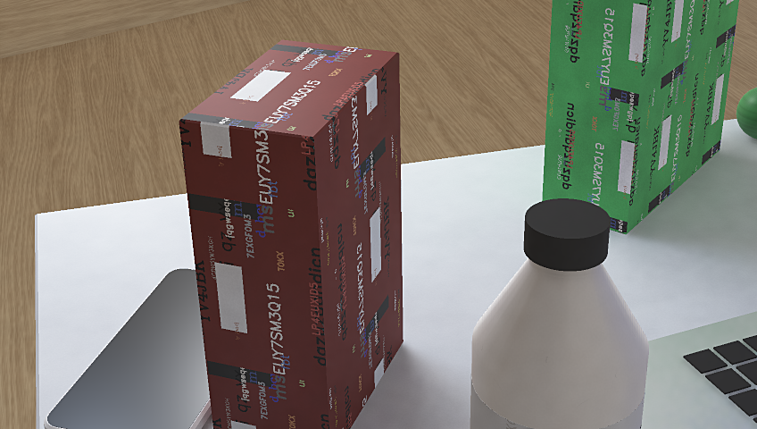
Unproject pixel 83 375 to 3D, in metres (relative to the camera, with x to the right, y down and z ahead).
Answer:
(-0.156, 0.085, 0.610)

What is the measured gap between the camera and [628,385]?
0.413 metres

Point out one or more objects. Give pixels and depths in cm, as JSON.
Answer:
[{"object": "box", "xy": [297, 234], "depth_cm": 50.2}]

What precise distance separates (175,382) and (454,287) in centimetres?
18.3

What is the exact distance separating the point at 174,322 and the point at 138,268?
0.082 metres

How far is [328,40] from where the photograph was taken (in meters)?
3.164

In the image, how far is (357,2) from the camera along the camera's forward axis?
11.337ft

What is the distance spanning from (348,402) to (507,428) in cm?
16.0

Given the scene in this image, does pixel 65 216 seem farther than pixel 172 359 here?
Yes

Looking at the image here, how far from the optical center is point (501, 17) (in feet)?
10.840

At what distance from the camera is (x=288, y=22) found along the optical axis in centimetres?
330.3

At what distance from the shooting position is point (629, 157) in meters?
0.721

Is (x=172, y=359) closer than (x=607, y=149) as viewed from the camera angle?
Yes

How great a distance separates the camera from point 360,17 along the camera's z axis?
333.1 cm

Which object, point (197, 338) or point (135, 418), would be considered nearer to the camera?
point (135, 418)

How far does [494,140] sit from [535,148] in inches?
67.35

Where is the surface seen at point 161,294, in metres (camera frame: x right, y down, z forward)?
(-0.128, 0.047, 0.679)

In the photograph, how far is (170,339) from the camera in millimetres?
638
